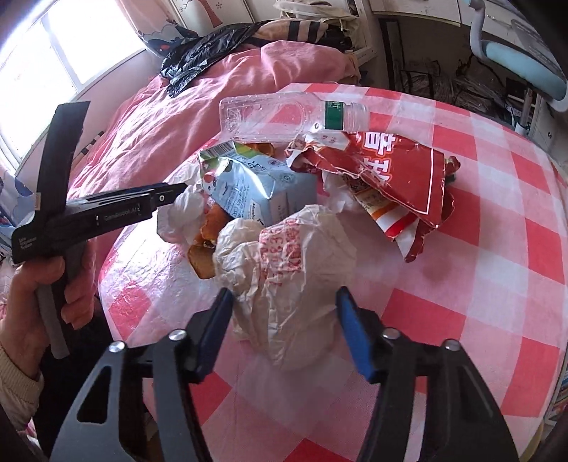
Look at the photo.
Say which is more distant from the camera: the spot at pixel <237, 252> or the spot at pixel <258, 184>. the spot at pixel <258, 184>
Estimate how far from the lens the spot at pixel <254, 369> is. 0.120m
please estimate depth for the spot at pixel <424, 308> 0.110m
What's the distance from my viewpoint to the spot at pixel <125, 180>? 0.277m
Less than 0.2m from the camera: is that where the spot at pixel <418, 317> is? yes
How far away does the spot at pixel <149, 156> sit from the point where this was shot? 0.294m
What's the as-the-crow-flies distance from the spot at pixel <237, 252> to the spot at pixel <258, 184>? 0.048m
